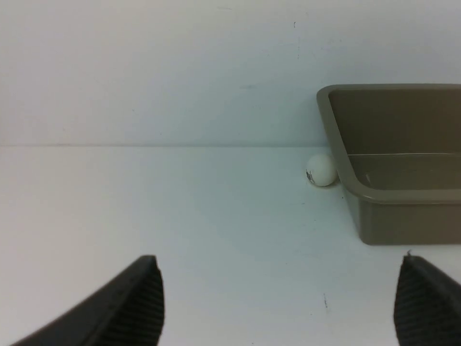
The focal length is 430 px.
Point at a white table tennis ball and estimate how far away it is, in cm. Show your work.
Pixel: (320, 165)
Opposite edges: (316, 155), (325, 185)
Size in pixels = sqrt((325 - 316)**2 + (185 - 155)**2) = 31 px
Physical size ~ 3.8 cm
Depth = focal length * physical size / size in pixels = 430 * 3.8 / 31 = 52.7 cm
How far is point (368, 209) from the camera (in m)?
0.40
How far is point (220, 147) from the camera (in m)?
0.60
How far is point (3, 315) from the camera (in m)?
0.38
